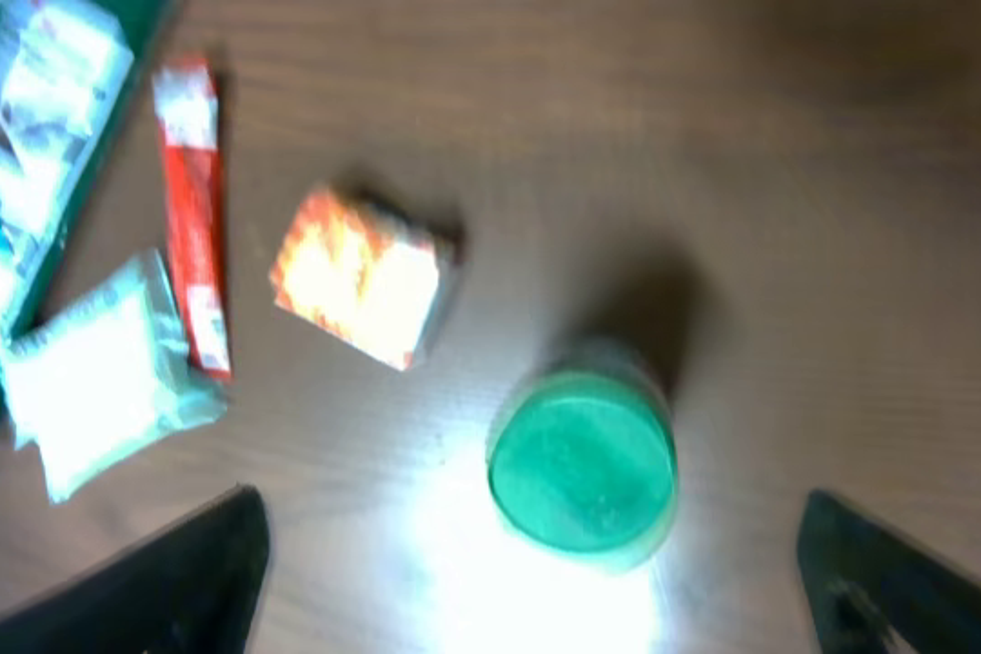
After turning the image a quarter turn clockwise, would the red packet near (182, 91) sit above or below the green lid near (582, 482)? Return JSON.
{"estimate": "above"}
From which side should air be blown at the red packet near (182, 91) to move it toward the photo's middle, right or left? Return JSON.
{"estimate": "left"}
Moving straight from the camera at a steady speed, which of the red packet near (182, 91) or the green lid would be reached later? Return JSON.
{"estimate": "the red packet"}
If someone said the red packet near (182, 91) is nearer the camera than the green lid, would they be wrong or right? Return JSON.
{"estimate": "wrong"}
